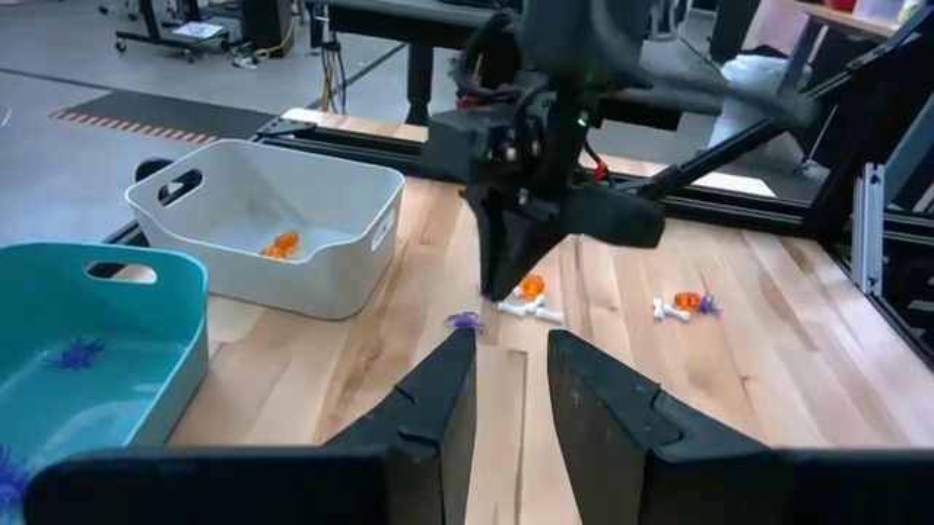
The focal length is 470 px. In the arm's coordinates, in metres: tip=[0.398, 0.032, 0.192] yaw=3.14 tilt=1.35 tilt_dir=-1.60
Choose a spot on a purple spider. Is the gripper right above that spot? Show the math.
Purple spider: at (79, 355)
Where the gripper would land: below the image
Offset right in the image ≈ -0.264 m
Offset up in the image ≈ 0.158 m
Image right, in the arm's axes = (cos(yaw), sin(yaw)) = (cos(3.14), sin(3.14)) = (-1.000, 0.002)
Image up, in the arm's axes = (-sin(yaw), cos(yaw)) = (-0.002, -1.000)
Move = offset right × image right + offset up × image up = -0.264 × (-1.000, 0.002) + 0.158 × (-0.002, -1.000) = (0.264, -0.159) m
New position = tip + move = (0.398, 0.032) + (0.264, -0.159) = (0.662, -0.127) m
Length of the move = √(0.264² + (-0.159)²) = 0.308 m
Lined up (within 0.02 m)? 0.308 ≥ 0.02, so no
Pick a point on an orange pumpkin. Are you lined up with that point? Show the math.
Orange pumpkin: at (686, 304)
Where the gripper would land: below the image
Offset right in the image ≈ 0.214 m
Offset up in the image ≈ 0.274 m
Image right, in the arm's axes = (cos(yaw), sin(yaw)) = (cos(3.14), sin(3.14)) = (-1.000, 0.002)
Image up, in the arm's axes = (-sin(yaw), cos(yaw)) = (-0.002, -1.000)
Move = offset right × image right + offset up × image up = 0.214 × (-1.000, 0.002) + 0.274 × (-0.002, -1.000) = (-0.215, -0.274) m
New position = tip + move = (0.398, 0.032) + (-0.215, -0.274) = (0.183, -0.242) m
Length of the move = √((-0.215)² + (-0.274)²) = 0.348 m
Lined up (within 0.02 m)? 0.348 ≥ 0.02, so no
